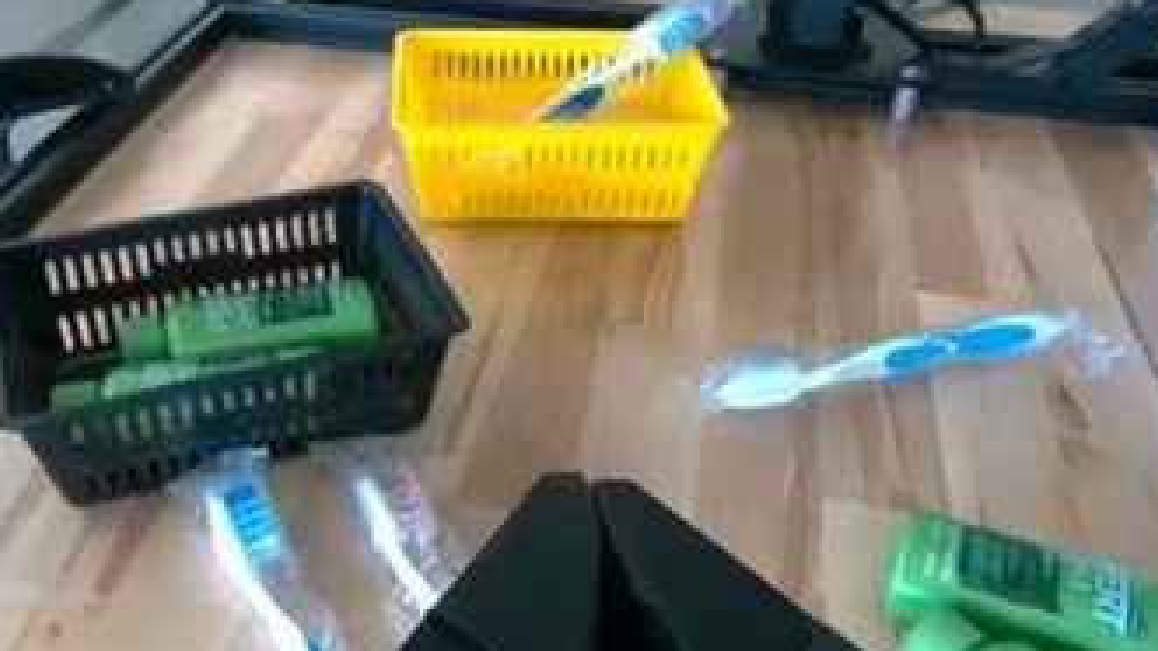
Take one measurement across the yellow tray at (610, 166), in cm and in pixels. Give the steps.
Physical span ≈ 14.9 cm
Edge pixels: (397, 124), (725, 124)
Apparent span = 725 − 397 = 328 px
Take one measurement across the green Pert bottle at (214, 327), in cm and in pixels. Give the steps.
Physical span ≈ 9.9 cm
Edge pixels: (119, 338), (377, 309)
Apparent span = √((377 − 119)² + (338 − 309)²) = 260 px
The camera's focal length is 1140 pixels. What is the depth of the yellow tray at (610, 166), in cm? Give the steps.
Distance = focal length × physical span / apparent span = 1140 × 14.9 / 328 = 51.8 cm
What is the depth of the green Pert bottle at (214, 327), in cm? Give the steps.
Distance = focal length × physical span / apparent span = 1140 × 9.9 / 260 = 43.4 cm
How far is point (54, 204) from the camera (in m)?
0.560
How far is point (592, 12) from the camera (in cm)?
74.4
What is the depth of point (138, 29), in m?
3.154
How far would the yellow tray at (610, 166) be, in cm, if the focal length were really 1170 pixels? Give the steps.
Distance = focal length × physical span / apparent span = 1170 × 14.9 / 328 = 53.1 cm
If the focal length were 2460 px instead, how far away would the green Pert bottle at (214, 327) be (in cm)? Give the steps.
Distance = focal length × physical span / apparent span = 2460 × 9.9 / 260 = 93.7 cm
